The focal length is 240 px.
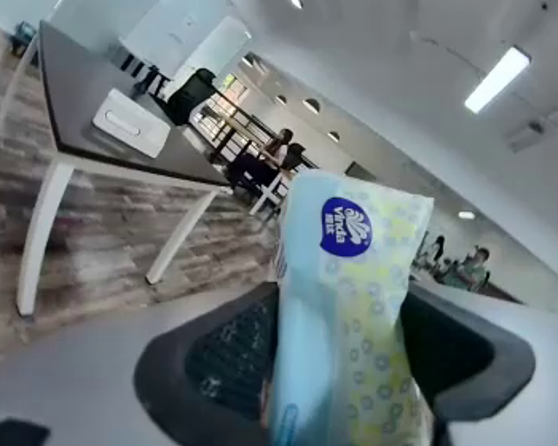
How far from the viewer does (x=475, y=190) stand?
2974 millimetres

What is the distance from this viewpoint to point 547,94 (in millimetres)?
1529

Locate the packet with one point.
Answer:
[346, 357]

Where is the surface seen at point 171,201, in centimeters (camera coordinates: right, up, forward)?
(-97.5, 16.7, 217.5)

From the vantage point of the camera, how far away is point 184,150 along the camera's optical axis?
1.121m

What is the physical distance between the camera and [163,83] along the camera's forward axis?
8.645 feet

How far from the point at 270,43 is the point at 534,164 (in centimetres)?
565.2

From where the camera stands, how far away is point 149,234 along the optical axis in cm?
164.8

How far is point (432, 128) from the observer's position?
10.379 ft

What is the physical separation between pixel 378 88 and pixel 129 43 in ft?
13.283

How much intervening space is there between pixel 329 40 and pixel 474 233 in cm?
523.3

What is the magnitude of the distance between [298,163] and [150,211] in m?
2.236

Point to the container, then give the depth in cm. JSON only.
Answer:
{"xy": [133, 121], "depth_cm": 70.9}

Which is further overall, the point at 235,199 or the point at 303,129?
the point at 303,129

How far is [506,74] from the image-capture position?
119.7 cm

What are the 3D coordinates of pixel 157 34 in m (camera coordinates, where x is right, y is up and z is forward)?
(-2.006, 2.660, 2.849)

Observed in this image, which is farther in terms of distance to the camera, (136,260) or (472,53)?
(472,53)

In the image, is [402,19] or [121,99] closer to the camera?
[121,99]

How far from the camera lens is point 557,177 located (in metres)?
2.306
